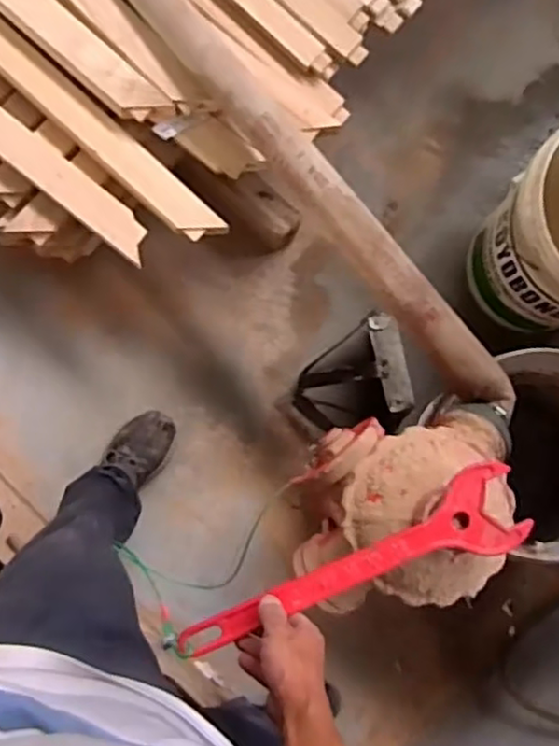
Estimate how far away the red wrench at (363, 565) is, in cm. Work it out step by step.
Edges: (174, 640), (529, 520)
Physical size parallel to the image plane ≈ 38.8 cm
Size in the image = √((529 - 174)² + (640 - 520)²) = 375 px
Focal length ≈ 670 px
Distance = focal length × physical size / size in the image = 670 × 38.8 / 375 = 69.3 cm
